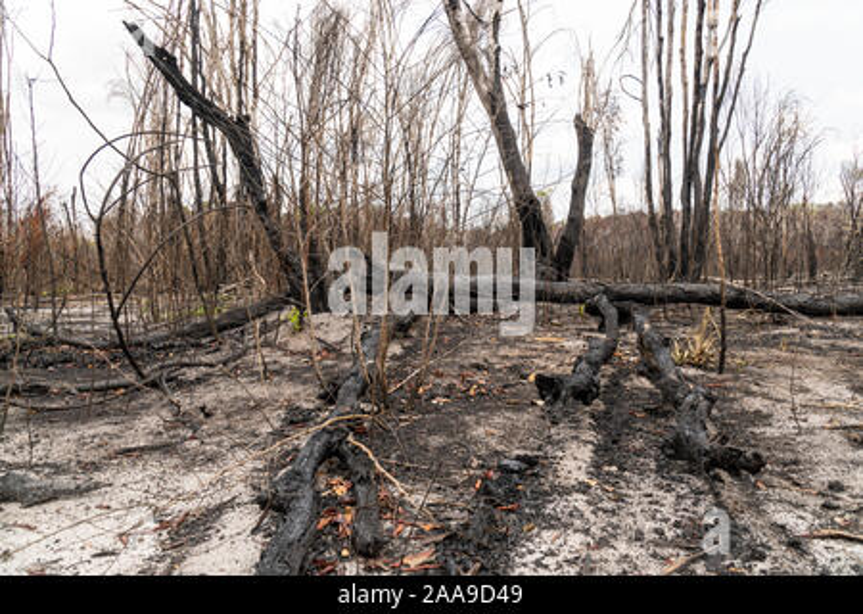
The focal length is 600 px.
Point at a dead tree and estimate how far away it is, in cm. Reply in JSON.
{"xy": [238, 150], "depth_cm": 468.2}
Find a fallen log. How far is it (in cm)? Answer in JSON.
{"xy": [307, 467], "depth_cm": 299.2}
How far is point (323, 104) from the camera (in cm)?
377.0
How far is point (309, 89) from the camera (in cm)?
382.5
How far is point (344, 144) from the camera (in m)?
3.925
